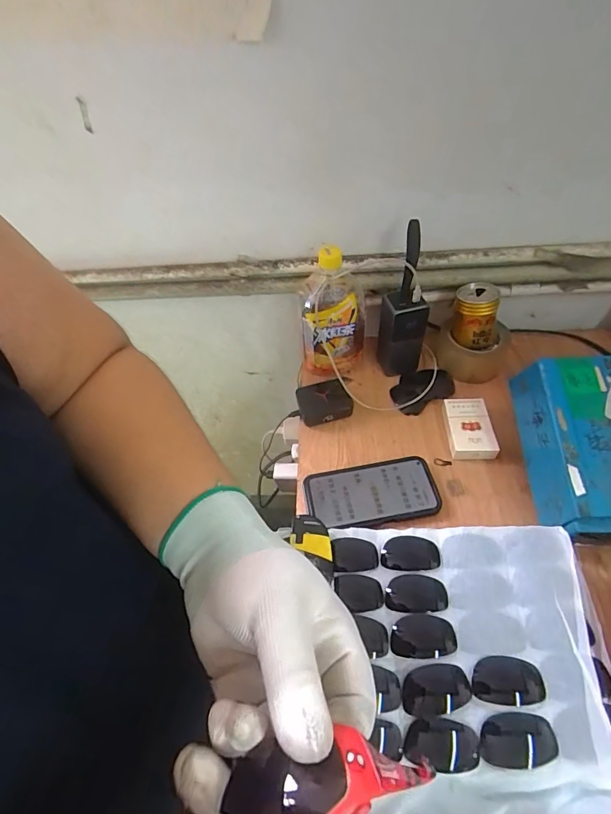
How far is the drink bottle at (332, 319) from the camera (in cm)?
60.2
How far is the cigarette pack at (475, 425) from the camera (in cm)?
56.8
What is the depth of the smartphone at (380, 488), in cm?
52.1
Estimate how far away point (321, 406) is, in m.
0.597
